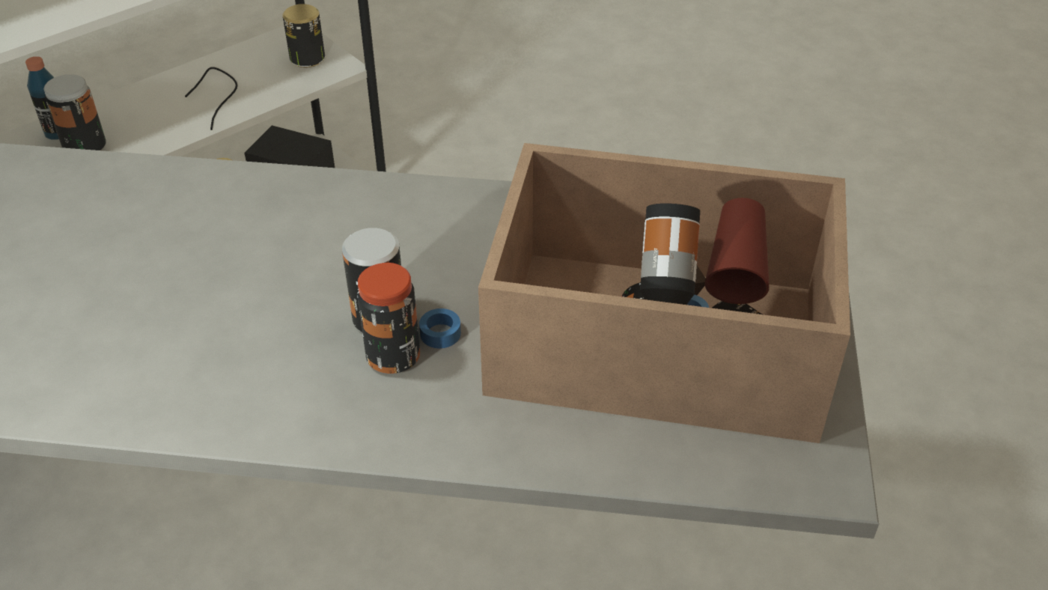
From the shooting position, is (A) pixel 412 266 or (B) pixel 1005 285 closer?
(A) pixel 412 266

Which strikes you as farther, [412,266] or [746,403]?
[412,266]

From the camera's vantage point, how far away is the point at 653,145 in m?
2.677

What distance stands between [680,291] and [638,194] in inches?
7.71

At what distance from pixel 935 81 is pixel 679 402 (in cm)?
198.3

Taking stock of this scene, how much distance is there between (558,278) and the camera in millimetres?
1428

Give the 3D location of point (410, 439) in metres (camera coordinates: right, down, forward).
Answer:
(-0.125, 0.160, 1.241)

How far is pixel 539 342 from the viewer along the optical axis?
47.67 inches

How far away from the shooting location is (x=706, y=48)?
9.828ft

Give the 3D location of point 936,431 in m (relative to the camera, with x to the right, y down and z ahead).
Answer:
(0.751, 0.248, 2.040)

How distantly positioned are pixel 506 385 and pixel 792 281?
401mm

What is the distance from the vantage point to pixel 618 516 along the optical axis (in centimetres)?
190.5

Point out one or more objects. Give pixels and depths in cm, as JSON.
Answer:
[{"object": "bottle", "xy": [670, 253], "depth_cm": 121.0}, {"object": "cup", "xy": [739, 253], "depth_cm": 124.2}]

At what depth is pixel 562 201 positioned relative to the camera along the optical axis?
139.0cm

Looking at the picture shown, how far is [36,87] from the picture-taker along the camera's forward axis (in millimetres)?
2072

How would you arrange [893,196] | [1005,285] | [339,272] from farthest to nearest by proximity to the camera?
[893,196]
[1005,285]
[339,272]

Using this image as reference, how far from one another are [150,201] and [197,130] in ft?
2.180

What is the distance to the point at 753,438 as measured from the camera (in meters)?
1.243
